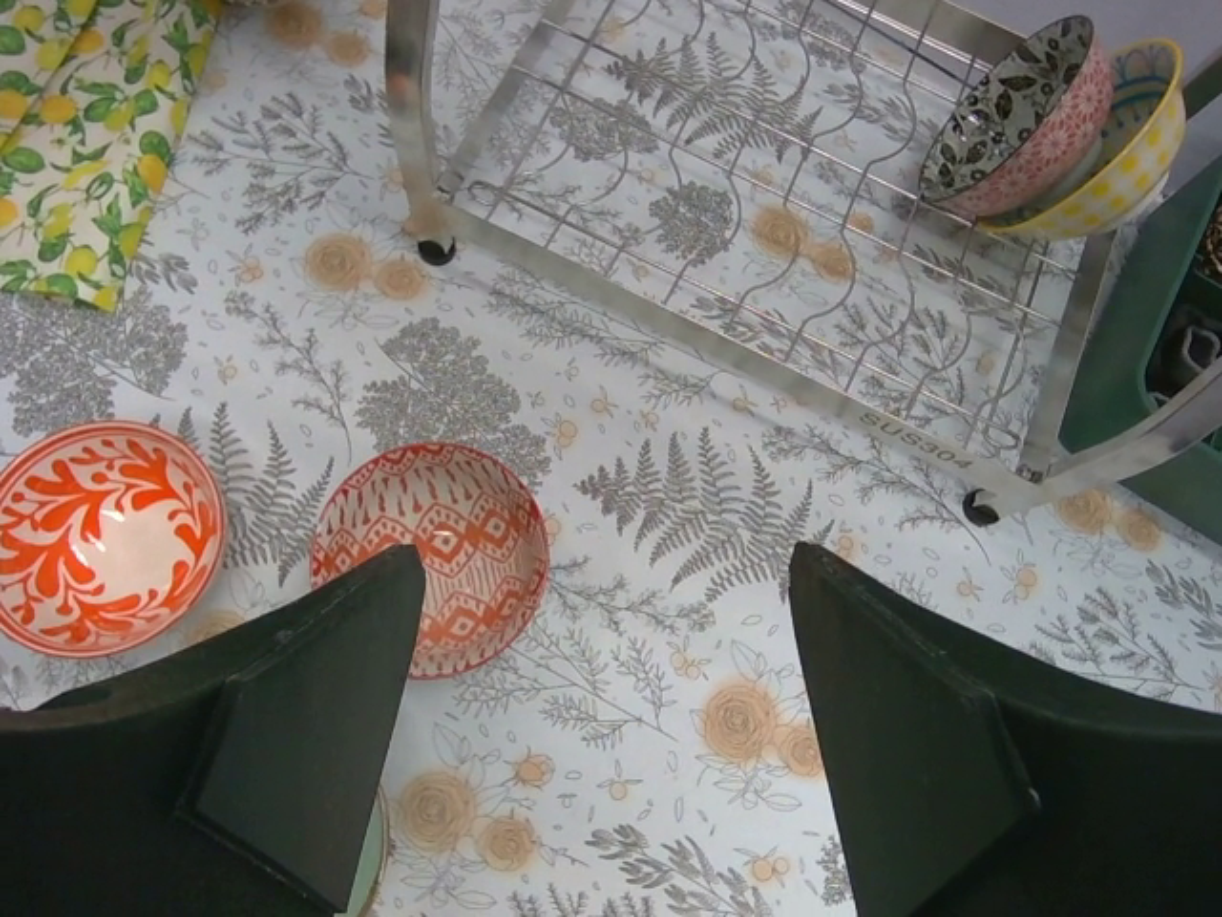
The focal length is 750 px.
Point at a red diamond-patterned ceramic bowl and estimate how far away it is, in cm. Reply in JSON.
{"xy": [443, 497], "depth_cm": 41.8}
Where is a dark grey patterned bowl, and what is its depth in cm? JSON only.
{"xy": [1024, 151], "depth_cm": 39.5}
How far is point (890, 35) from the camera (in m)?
0.554
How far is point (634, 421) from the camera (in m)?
0.461
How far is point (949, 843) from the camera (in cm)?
7.9
